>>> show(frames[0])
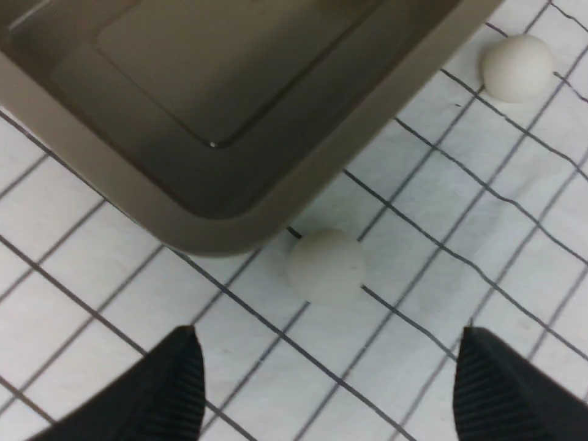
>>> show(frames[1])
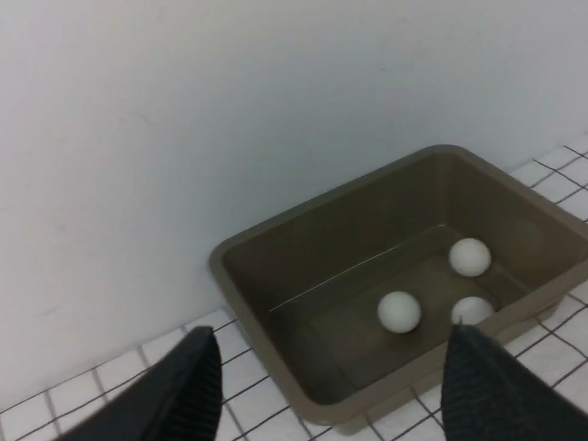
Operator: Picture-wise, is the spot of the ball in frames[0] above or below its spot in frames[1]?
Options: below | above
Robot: above
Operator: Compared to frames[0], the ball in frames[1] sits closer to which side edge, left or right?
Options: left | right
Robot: left
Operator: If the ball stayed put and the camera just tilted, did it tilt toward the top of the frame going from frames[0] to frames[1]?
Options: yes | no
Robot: yes
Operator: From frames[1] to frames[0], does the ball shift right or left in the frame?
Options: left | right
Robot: right
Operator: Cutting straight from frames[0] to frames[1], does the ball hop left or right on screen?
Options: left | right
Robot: left
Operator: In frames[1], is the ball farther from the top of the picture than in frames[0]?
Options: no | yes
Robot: yes
